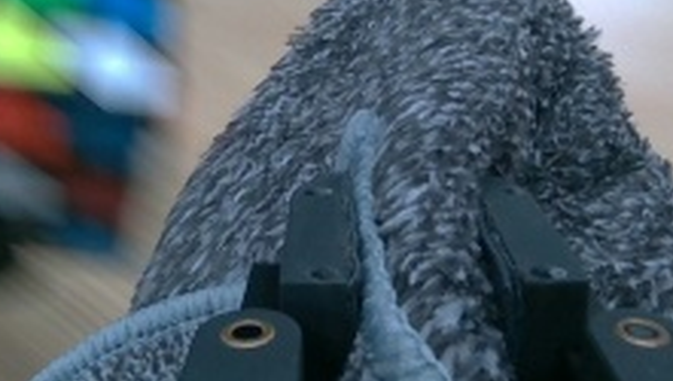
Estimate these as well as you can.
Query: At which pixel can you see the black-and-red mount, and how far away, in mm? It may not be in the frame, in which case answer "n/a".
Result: n/a
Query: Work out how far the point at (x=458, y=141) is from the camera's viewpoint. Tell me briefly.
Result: Roughly 95 mm from the viewpoint.
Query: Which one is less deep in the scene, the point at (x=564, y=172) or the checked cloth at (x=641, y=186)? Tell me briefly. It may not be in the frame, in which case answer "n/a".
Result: n/a
